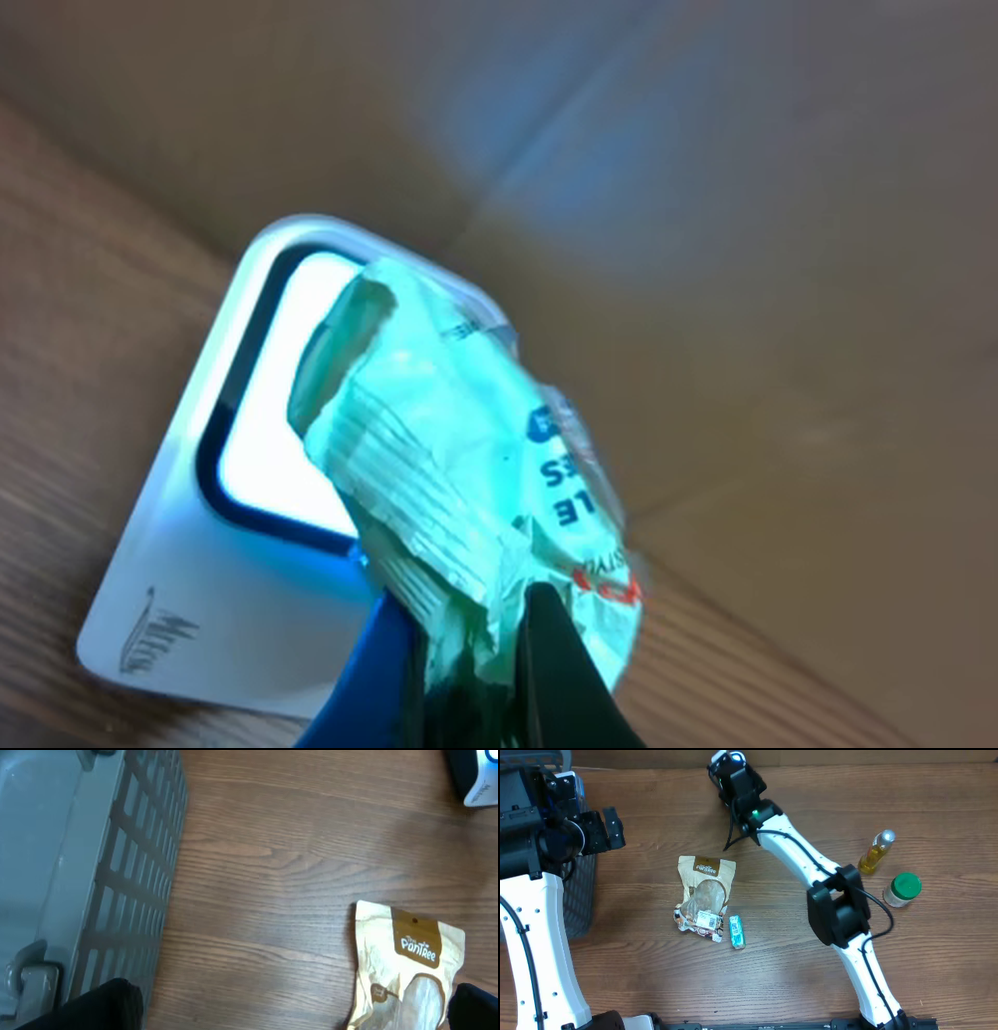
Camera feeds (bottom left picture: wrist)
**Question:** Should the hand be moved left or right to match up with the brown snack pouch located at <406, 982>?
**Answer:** Horizontally, the brown snack pouch located at <406, 982> is offset from the gripper to the right.

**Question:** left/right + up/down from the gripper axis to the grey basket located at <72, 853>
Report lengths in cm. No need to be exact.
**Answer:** You point straight at the grey basket located at <72, 853> after moving 10 centimetres to the left and 2 centimetres up.

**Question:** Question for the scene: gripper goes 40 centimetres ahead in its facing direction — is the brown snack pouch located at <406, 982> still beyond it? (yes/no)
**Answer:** no

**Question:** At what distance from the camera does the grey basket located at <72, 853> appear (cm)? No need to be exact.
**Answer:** The scene depth at the grey basket located at <72, 853> is 15 centimetres.

